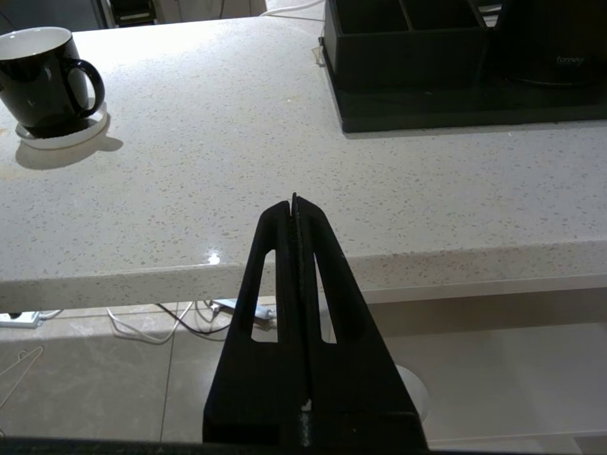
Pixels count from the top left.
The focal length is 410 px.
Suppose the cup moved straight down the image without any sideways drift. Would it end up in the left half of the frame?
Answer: yes
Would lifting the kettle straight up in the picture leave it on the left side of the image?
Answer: no
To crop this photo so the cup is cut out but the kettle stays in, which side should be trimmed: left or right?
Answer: left
